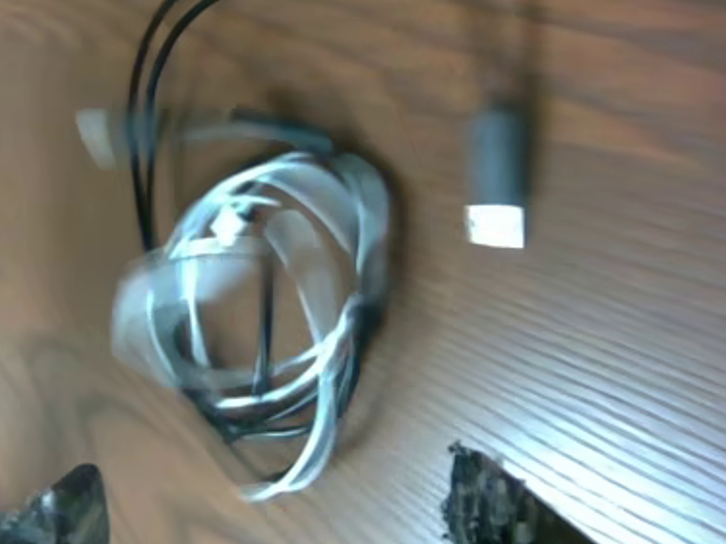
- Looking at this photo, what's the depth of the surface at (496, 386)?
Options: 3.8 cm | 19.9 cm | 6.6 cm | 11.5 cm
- 19.9 cm
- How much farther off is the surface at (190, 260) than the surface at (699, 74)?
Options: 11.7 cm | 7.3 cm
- 11.7 cm
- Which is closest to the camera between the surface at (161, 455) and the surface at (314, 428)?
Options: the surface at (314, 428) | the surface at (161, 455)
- the surface at (314, 428)
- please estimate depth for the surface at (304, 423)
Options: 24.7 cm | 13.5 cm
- 24.7 cm
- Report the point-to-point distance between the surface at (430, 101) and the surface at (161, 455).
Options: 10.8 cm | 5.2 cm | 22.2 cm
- 22.2 cm
